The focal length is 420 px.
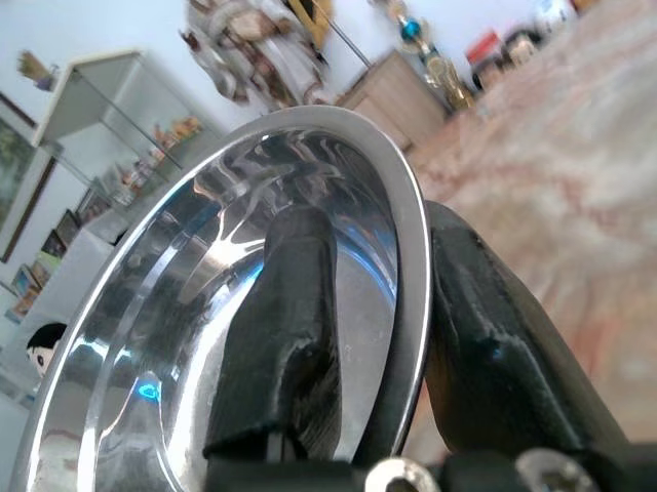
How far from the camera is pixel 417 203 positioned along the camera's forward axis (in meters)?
0.08

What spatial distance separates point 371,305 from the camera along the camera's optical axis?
0.12 meters

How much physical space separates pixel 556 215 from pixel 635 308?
0.13 meters

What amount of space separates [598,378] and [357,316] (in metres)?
0.16

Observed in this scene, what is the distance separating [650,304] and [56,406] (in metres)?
0.27

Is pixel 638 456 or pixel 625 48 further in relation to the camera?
pixel 625 48

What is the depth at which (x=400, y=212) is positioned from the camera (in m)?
0.08

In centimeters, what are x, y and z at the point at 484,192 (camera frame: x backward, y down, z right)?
(-49.3, -5.9, 18.6)

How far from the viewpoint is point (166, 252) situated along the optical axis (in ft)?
0.54

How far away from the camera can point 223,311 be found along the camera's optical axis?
0.17 metres

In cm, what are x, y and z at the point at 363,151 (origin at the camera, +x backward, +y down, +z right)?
(-9.6, -2.1, 0.8)

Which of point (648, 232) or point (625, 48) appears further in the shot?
point (625, 48)

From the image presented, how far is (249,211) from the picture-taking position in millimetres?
160

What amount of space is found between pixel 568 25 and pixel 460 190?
0.46m

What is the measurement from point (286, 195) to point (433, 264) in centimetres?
8.7

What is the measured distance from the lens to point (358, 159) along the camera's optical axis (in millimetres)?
103

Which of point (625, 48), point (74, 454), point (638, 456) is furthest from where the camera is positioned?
point (625, 48)

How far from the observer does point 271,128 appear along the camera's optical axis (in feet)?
0.43

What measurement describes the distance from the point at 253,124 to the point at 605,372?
20.8 cm

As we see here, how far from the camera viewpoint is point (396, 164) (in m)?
0.09

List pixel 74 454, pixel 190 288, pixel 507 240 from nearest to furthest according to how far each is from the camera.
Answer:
1. pixel 74 454
2. pixel 190 288
3. pixel 507 240

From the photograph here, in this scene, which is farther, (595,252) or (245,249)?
(595,252)

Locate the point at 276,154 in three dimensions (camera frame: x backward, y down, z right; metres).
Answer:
(-0.138, -0.029, -0.017)
